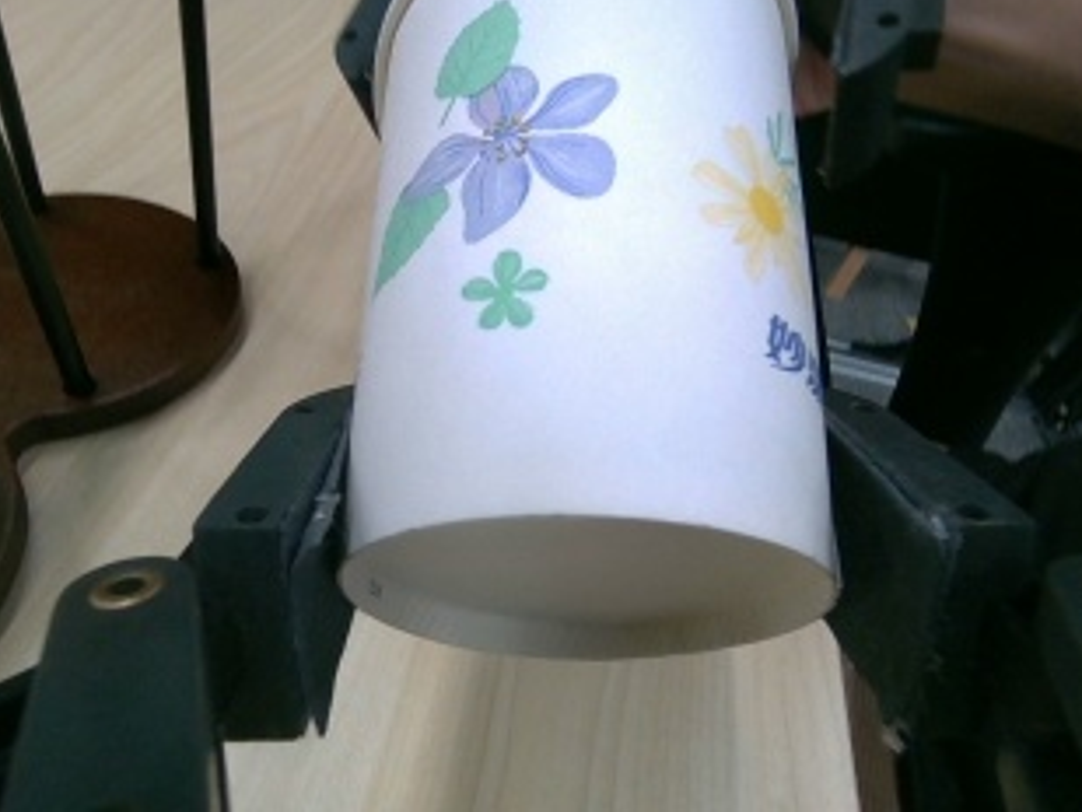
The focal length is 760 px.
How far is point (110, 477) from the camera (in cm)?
20.0
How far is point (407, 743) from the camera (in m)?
0.17
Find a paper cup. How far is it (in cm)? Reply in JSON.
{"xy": [590, 477], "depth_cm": 5.8}
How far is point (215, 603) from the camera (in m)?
0.07
